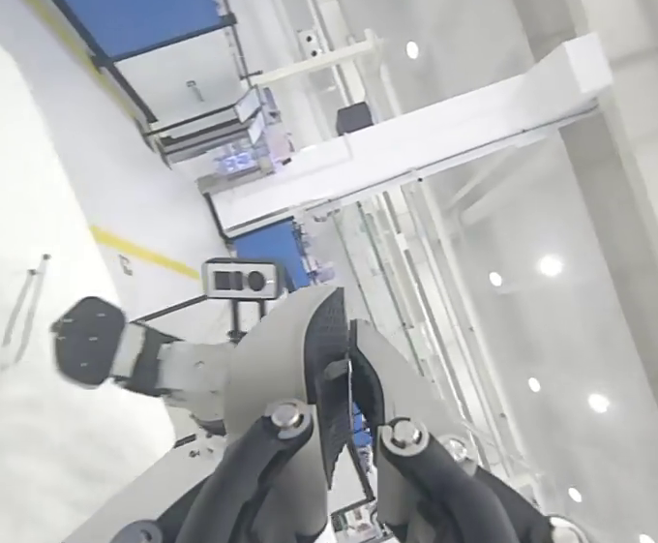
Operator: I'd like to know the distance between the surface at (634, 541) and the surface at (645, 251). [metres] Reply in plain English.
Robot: 2.55 meters or so.
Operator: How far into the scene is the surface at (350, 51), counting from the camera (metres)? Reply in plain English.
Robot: 4.21 meters, roughly.
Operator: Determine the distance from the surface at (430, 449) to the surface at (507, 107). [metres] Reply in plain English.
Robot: They're about 3.07 meters apart.
